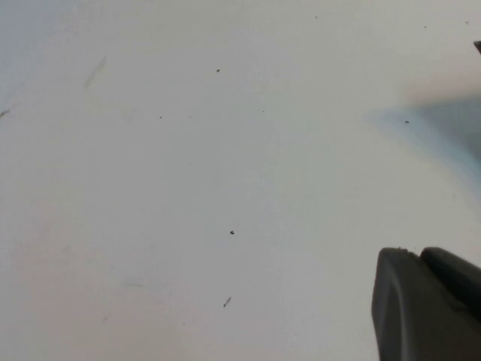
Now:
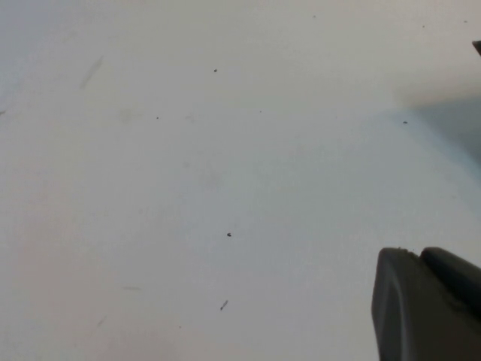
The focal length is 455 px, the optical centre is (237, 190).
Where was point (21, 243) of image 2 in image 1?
[23, 241]
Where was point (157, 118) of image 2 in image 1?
[159, 117]
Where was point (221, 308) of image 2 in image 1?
[224, 305]
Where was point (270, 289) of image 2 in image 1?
[274, 286]
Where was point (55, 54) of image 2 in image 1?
[57, 54]
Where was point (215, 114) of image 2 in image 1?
[217, 114]
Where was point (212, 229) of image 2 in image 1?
[215, 227]
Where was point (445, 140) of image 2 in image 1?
[447, 139]
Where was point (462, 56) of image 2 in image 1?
[464, 57]
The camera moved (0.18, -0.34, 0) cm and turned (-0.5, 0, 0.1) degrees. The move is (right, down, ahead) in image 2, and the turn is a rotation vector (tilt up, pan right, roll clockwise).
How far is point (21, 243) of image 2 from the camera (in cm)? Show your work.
In image 1: (23, 241)
Lens distortion: small
Corrected for the turn = (23, 241) rotated by (0.5, 0, -0.1) degrees = (23, 237)
Parallax in y = 237 - 243 = -6 px, too small to triangulate
Estimated depth ≈ 27.4 cm
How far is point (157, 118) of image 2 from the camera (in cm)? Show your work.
In image 1: (159, 117)
Lens distortion: small
Corrected for the turn = (159, 117) rotated by (0.5, 0, -0.1) degrees = (159, 113)
Parallax in y = 113 - 118 = -5 px, too small to triangulate
Estimated depth ≈ 34.7 cm
